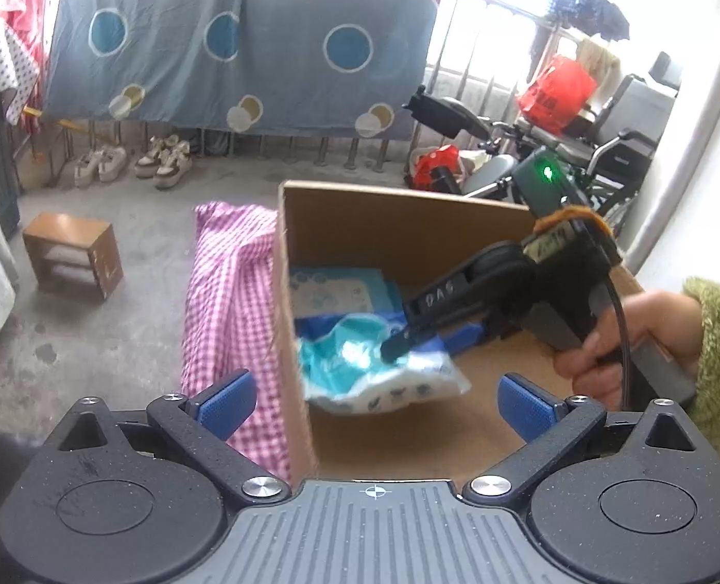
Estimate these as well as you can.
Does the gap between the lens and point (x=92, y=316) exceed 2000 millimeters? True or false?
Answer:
False
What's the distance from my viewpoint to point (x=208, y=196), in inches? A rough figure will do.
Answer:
54
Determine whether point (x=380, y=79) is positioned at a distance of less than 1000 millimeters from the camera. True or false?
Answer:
False
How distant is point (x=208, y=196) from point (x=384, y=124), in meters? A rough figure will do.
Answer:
0.82
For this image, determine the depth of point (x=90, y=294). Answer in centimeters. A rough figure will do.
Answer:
90
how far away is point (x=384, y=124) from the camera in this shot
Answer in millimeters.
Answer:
1606
